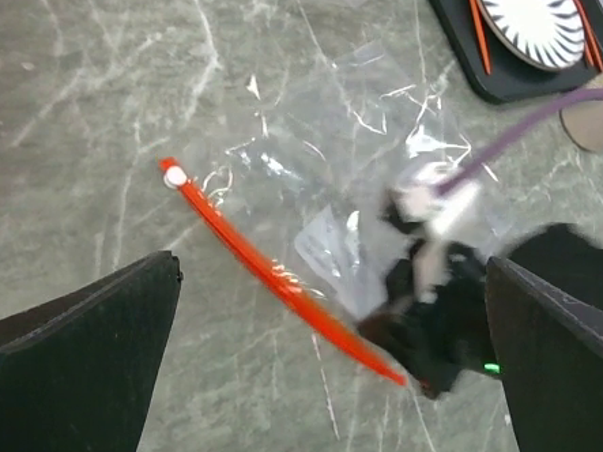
Q: I need to know: is the spot at <590, 360> nearer the camera than the spot at <285, 370> is?
A: Yes
Q: I need to know: is the spot at <592, 10> nearer the camera than the spot at <97, 72> is?
A: No
Q: For this image, determine the depth of the spot at <63, 262>. Roughly is fine.
A: 38 cm
